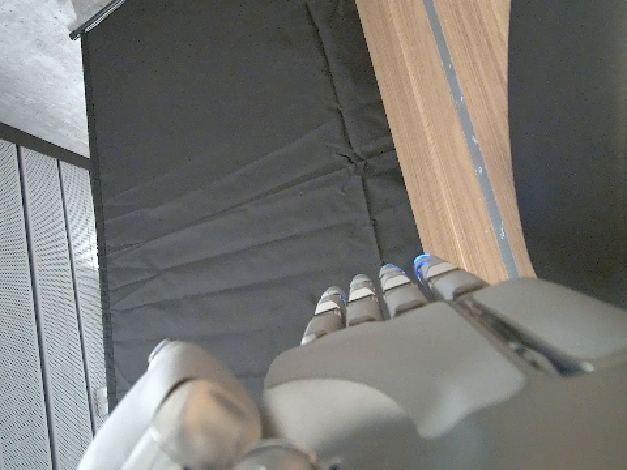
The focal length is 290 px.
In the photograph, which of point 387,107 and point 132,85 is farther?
point 132,85

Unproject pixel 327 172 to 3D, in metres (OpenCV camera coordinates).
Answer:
(0.027, -0.126, 0.658)

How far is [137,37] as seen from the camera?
83.5 centimetres

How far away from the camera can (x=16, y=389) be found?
999mm

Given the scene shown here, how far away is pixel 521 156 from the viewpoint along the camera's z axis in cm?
15.7

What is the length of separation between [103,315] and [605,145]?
0.963m

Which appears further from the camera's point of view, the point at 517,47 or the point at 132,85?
the point at 132,85

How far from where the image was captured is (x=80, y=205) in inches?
57.91

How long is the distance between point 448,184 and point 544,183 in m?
0.194

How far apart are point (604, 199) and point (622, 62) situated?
0.143 ft

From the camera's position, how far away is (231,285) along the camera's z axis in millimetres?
698

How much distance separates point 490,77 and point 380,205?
416 mm

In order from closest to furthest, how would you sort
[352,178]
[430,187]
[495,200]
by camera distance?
[495,200]
[430,187]
[352,178]

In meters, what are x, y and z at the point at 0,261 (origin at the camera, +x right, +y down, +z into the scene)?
(-1.278, 0.099, 1.052)

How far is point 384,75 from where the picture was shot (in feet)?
1.591

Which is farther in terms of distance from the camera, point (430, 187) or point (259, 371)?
point (259, 371)

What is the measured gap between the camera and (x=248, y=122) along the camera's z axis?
2.370ft

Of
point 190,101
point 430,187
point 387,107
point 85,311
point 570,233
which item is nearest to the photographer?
point 570,233

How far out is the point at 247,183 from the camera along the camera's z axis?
2.324 ft

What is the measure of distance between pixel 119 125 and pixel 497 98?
959 mm

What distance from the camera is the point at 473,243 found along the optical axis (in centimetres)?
30.7

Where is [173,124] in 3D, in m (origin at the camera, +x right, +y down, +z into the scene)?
(-0.392, -0.281, 0.781)

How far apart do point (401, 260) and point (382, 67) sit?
327mm
